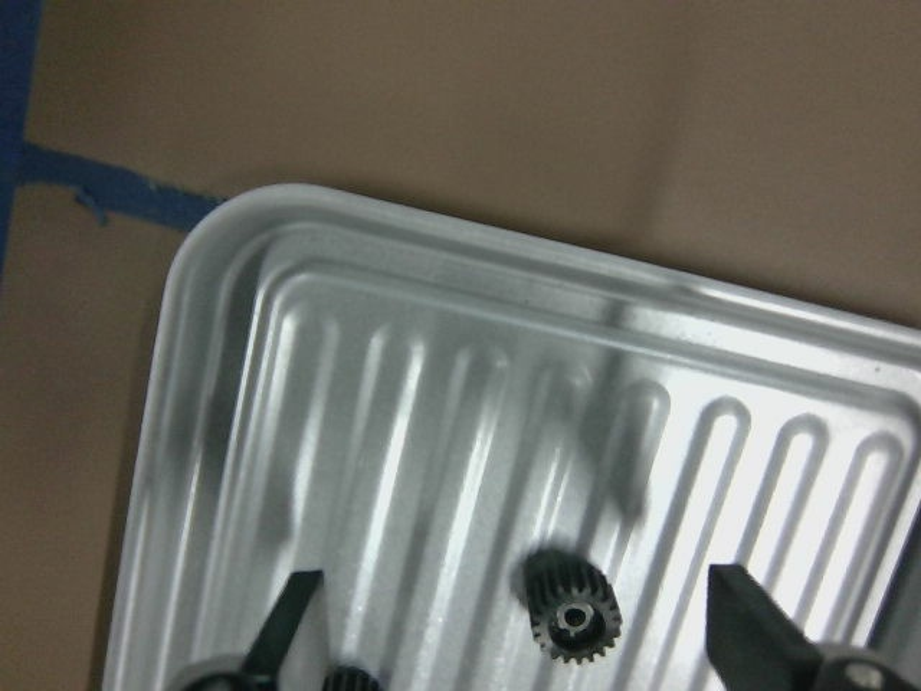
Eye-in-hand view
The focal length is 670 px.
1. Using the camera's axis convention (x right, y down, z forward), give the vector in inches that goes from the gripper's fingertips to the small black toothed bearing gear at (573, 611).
(0.6, 0.2, -0.1)
